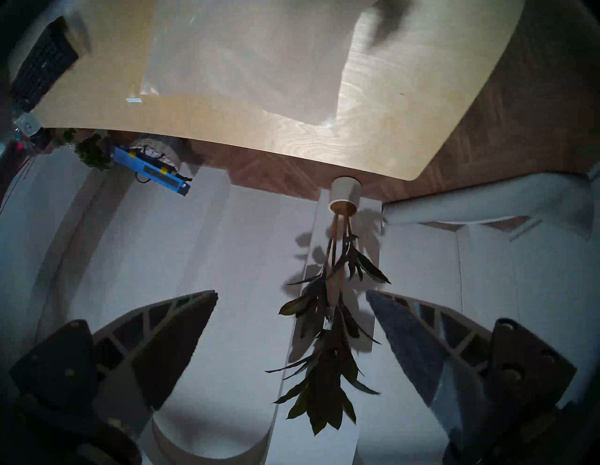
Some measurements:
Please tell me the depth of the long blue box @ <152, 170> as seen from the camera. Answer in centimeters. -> 138 cm
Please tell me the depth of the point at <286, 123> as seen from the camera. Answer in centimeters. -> 45 cm
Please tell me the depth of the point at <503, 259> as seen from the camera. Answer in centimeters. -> 166 cm
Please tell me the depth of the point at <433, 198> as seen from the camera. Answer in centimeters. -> 154 cm
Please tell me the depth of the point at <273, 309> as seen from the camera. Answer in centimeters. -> 160 cm
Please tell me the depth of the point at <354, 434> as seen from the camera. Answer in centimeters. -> 112 cm
